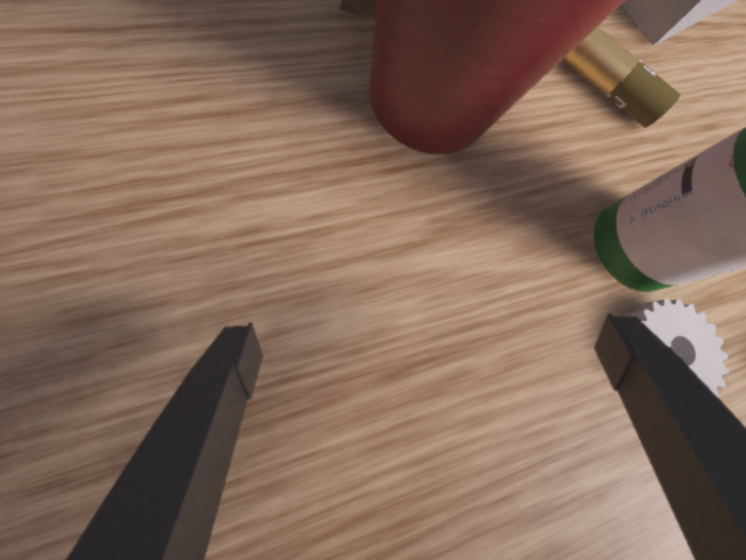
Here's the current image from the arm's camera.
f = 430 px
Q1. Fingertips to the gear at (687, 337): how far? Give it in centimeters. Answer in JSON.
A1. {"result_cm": 12.7}

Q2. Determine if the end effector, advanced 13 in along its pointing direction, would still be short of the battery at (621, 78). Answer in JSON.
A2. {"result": false}

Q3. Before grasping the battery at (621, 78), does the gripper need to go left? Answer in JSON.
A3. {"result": false}

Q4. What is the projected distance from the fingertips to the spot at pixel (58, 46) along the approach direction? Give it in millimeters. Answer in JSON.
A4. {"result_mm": 104}

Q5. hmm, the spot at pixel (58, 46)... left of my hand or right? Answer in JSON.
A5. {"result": "left"}

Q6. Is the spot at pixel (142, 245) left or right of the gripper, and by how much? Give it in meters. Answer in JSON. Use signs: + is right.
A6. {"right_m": -0.100}

